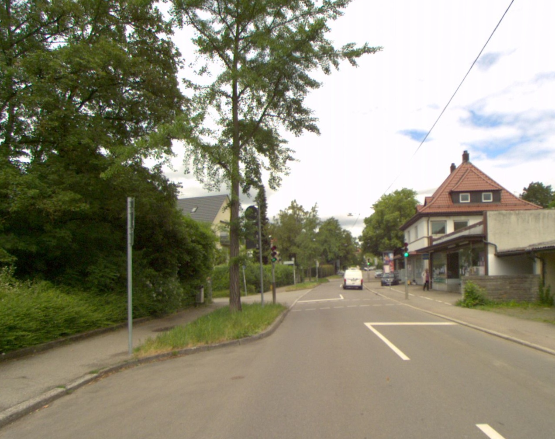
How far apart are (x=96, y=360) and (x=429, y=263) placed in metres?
31.3

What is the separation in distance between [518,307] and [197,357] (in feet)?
43.2

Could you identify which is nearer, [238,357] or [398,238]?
[238,357]

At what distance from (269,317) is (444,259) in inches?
937

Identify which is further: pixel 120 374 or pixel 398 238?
pixel 398 238

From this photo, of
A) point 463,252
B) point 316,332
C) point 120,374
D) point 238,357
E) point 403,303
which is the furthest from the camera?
point 463,252

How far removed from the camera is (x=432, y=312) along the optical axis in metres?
14.9

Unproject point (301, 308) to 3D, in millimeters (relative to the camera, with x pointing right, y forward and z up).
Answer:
(1298, 19217, -4393)

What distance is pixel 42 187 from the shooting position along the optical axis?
1145cm

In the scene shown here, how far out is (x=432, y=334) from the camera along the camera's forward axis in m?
9.65

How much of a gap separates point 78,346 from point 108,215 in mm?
5906

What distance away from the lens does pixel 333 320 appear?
13164mm

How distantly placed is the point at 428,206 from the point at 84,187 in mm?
29541

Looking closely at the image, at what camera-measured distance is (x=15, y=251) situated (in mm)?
10653

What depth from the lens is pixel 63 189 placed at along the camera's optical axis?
11.4m

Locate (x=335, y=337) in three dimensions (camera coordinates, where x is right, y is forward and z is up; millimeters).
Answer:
(1571, 10069, -3103)

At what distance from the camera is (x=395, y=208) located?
5497 cm

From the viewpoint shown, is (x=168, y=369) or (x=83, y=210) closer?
(x=168, y=369)

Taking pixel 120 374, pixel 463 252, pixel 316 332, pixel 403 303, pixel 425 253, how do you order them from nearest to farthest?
pixel 120 374 < pixel 316 332 < pixel 403 303 < pixel 463 252 < pixel 425 253

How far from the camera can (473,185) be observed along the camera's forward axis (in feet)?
116

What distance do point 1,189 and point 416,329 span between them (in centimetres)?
1124

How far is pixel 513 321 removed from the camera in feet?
35.5

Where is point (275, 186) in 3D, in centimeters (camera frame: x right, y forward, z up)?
(3, 1237, 93)
